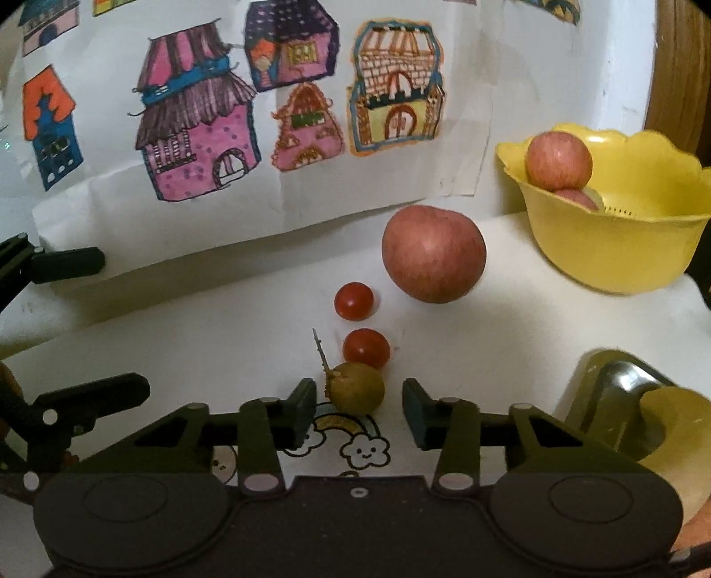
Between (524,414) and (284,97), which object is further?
(284,97)

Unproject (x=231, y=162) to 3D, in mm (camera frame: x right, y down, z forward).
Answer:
(-81, -92, 187)

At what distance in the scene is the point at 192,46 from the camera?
12.9 centimetres

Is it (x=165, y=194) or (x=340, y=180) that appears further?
(x=340, y=180)

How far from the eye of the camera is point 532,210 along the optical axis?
23.7 cm

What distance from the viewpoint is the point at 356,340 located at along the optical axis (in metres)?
0.18

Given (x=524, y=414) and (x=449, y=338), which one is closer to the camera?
(x=524, y=414)

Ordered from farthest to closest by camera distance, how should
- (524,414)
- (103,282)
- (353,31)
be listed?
(103,282) > (353,31) > (524,414)

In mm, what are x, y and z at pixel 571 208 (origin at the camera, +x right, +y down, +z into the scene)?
(139, -64, 178)

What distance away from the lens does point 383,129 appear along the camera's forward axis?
0.21 metres

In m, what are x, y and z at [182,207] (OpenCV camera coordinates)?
(-0.116, -0.065, 0.190)

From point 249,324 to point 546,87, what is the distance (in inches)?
14.11

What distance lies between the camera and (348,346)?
0.18m

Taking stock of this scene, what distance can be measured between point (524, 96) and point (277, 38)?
9.25 inches

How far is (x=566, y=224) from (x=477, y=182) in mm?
116

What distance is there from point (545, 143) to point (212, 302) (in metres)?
0.31

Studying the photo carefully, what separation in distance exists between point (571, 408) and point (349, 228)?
207 millimetres

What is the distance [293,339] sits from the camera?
0.679 feet

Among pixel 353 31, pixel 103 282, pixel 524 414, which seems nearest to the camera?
pixel 524 414

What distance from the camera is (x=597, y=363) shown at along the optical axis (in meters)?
0.17

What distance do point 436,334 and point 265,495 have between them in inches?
6.81

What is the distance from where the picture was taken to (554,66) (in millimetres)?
230

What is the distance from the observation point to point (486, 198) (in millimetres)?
308
